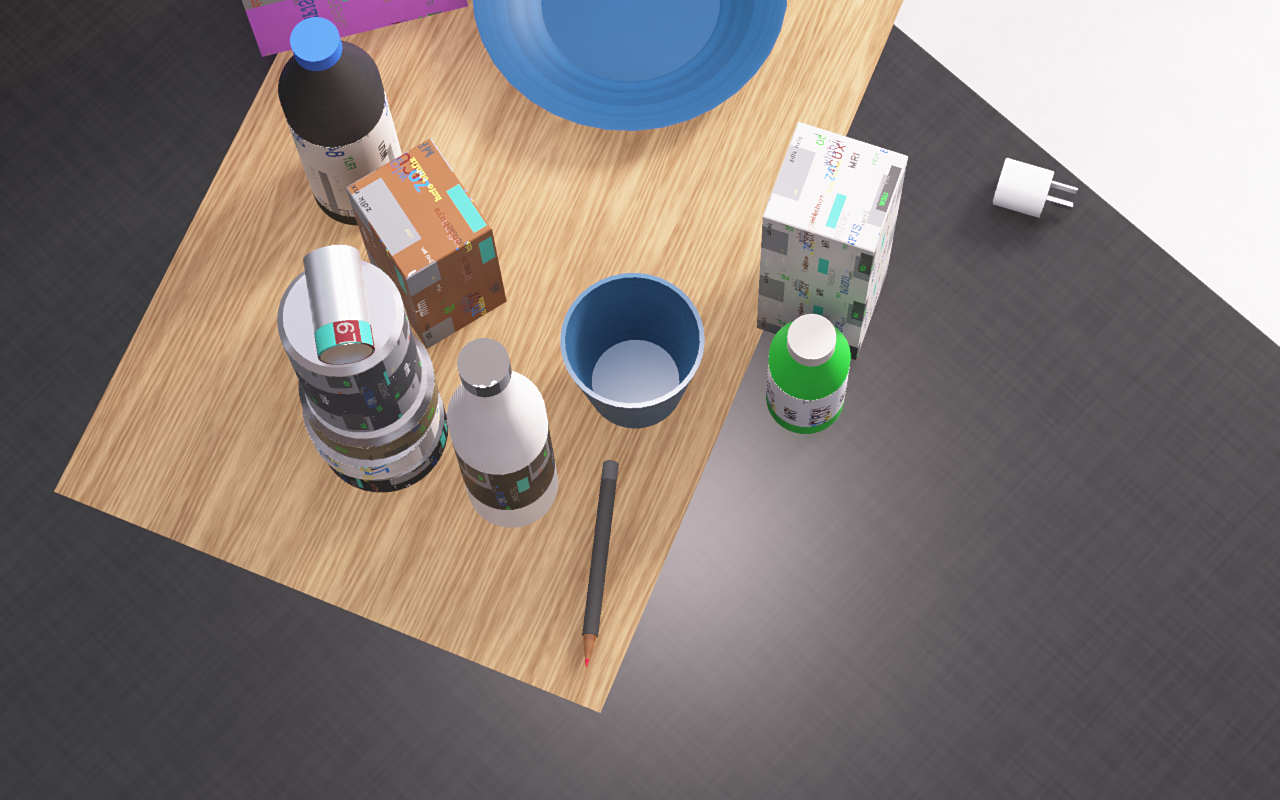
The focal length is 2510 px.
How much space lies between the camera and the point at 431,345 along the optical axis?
167.7 centimetres

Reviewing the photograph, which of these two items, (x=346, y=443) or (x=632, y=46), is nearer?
(x=346, y=443)

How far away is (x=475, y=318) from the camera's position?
1682 mm

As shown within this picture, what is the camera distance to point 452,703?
1599 mm

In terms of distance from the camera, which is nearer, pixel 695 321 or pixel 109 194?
pixel 695 321

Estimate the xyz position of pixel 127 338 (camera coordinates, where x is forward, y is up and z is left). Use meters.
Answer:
(1.687, 0.041, 0.344)

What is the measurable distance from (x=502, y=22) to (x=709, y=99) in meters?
0.16

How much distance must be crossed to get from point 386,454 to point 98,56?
39.9cm

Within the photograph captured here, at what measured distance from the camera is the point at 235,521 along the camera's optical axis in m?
1.64

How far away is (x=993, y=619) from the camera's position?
5.278ft

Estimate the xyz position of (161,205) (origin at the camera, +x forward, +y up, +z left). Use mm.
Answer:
(1719, 133, 328)

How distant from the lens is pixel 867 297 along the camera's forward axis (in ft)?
5.16

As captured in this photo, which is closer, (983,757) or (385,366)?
(385,366)

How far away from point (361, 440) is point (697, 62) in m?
0.38

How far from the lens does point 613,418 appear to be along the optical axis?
1633mm

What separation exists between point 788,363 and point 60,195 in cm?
52.7

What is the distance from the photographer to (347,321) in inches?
55.95
